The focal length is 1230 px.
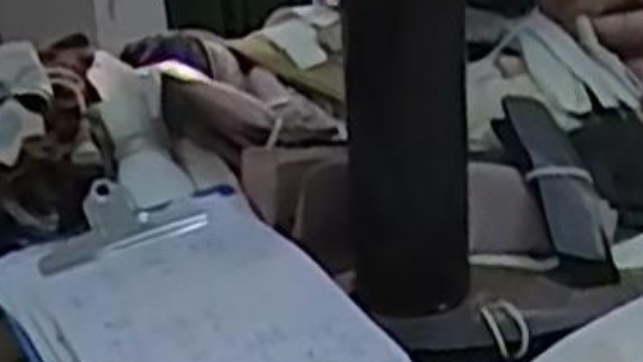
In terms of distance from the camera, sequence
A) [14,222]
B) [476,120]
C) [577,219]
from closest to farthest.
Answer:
[14,222] < [577,219] < [476,120]

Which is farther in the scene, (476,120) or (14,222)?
(476,120)

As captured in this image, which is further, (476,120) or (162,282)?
(476,120)

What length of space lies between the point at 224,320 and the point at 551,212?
250mm

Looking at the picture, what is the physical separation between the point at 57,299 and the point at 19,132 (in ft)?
0.309

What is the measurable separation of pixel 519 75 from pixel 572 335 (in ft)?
0.995

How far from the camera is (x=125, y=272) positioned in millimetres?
633

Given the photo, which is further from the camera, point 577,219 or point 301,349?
point 577,219

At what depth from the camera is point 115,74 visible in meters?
0.768

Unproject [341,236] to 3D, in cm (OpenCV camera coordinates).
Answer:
(1.2, 3.3, 71.8)

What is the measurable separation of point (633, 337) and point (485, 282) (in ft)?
0.382

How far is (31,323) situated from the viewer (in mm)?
606

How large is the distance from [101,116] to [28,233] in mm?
94

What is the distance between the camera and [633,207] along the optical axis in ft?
2.568

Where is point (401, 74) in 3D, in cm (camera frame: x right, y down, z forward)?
(4.2, -5.5, 63.8)

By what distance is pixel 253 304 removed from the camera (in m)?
0.600

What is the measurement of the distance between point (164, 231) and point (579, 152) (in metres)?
0.281

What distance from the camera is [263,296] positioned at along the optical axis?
1.998ft

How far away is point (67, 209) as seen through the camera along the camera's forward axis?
0.655 metres

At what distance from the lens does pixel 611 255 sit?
72.3cm

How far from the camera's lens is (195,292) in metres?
0.603

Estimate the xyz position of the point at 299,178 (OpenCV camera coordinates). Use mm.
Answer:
(-12, -1, 693)

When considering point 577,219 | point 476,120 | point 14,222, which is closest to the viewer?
point 14,222
